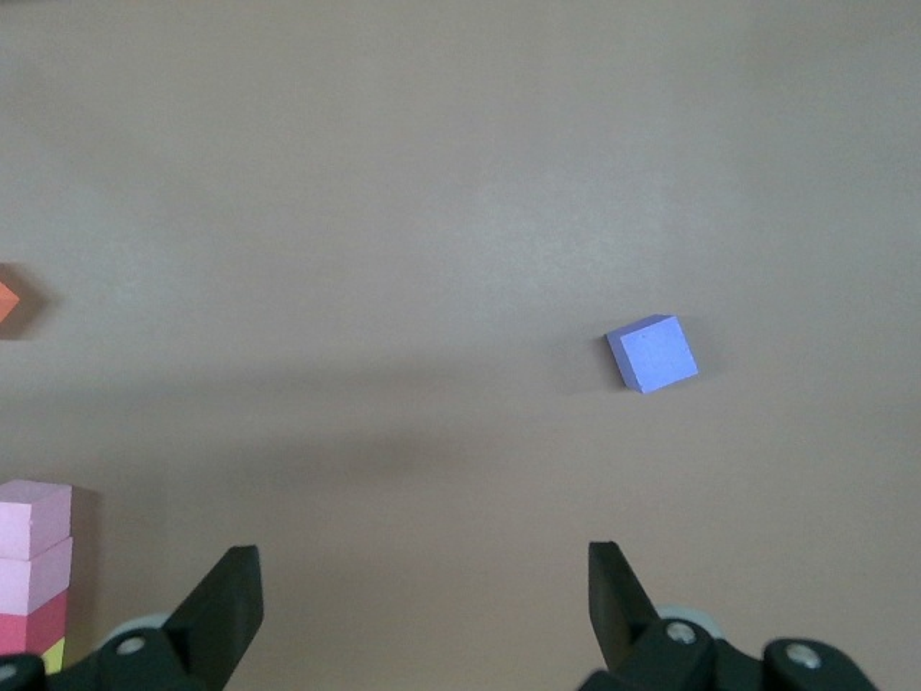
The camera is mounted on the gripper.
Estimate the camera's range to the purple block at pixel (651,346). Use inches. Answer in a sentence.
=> The depth is 21.1 inches.
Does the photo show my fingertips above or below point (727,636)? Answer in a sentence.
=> The fingertips appear above point (727,636) in the photo.
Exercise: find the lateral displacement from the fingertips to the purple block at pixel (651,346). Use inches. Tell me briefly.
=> Just about 7.7 inches to the right.
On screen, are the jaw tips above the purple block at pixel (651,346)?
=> No.
